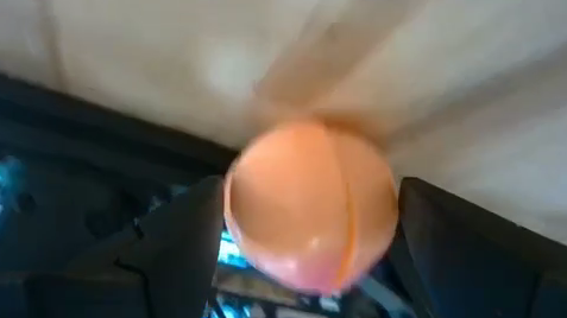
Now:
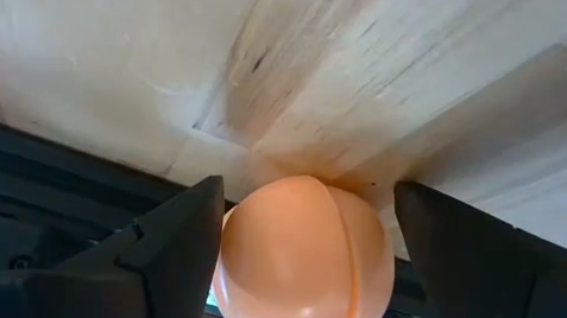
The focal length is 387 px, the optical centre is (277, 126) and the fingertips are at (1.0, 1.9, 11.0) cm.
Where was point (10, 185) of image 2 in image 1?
[75, 149]
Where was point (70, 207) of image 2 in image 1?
[129, 167]
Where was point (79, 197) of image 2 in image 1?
[136, 158]
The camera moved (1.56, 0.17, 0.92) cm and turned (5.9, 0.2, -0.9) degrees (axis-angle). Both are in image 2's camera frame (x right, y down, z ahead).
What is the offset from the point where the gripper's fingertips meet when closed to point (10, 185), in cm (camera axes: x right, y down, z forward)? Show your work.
Match in image 1: (75, 149)
Lens distortion: small
With the camera's turn undone = (75, 149) rotated by (-5.9, -0.2, 0.9) degrees = (70, 186)
Disparity in x = 70 − 10 = 60 px
Pixels from centre = 70 − 277 = -207 px
Depth = (focal length × move right − pixels from centre × move ahead) ÷ disparity = (387 × 1.56 − (-207) × 0.92) ÷ 60 = (603.72 − (-190.44)) ÷ 60 = 794.16 ÷ 60 = 13.2 cm
Right of the camera ≈ -9.3 cm
Down from the camera ≈ 2.1 cm
From the fingertips = (right, down, depth) − fingertips = (-9.3, 2.1, 13.2) − (1.0, 1.9, 11.0) = (-10.3, 0.2, 2.2) cm
Would closing now pinch that exact spot? no
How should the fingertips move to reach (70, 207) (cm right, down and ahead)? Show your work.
Match in image 1: (129, 167)
Lens distortion: small
With the camera's turn undone = (129, 167) rotated by (-5.9, -0.2, 0.9) degrees = (124, 206)
Disparity in x = 124 − 70 = 54 px
Pixels from centre = 124 − 277 = -153 px
Depth = (focal length × move right − pixels from centre × move ahead) ÷ disparity = (387 × 1.56 − (-153) × 0.92) ÷ 54 = (603.72 − (-140.76)) ÷ 54 = 744.48 ÷ 54 = 13.8 cm
Right of the camera = (x − centre x) × depth ÷ focal length = (70 − 277) × 13.8 ÷ 387 = -7.4 cm
Down from the camera = (y − centre y) × depth ÷ focal length = (207 − 126) × 13.8 ÷ 387 = 2.9 cm
From the fingertips = (right, down, depth) − fingertips = (-7.4, 2.9, 13.8) − (1.0, 1.9, 11.0) = (-8.4, 1.0, 2.8) cm
Would closing now pinch that exact spot? no
